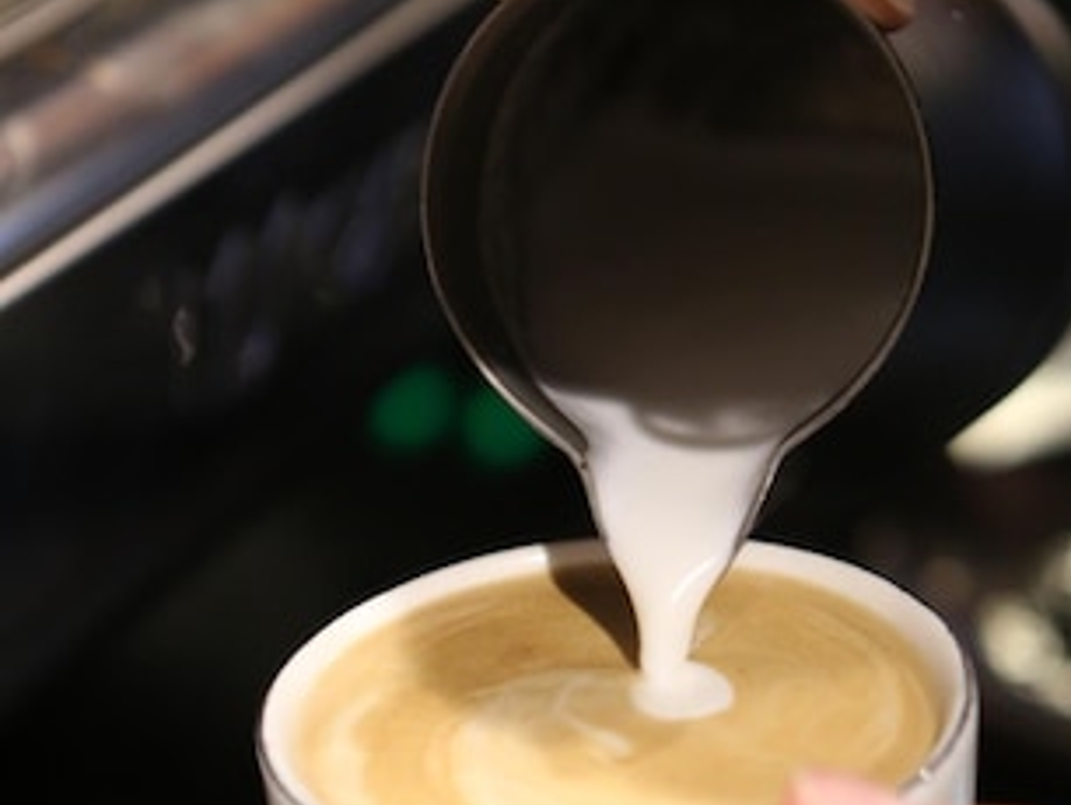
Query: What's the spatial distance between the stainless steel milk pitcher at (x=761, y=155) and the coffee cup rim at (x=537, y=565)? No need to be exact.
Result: 66 mm.
